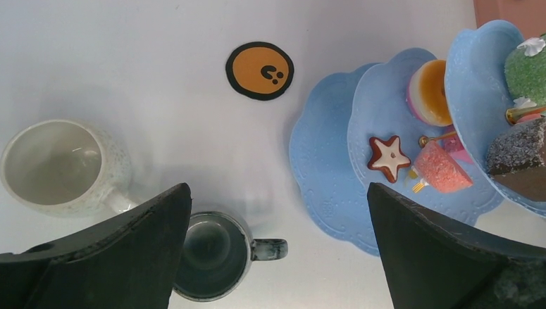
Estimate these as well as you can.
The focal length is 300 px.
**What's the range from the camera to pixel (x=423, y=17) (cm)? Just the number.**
47.9

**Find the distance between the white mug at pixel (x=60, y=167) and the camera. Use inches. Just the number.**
12.7

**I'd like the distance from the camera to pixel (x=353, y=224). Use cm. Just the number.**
39.1

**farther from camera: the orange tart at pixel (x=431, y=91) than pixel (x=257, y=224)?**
no

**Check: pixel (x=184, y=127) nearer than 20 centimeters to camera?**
no

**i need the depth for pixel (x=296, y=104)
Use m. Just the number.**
0.409

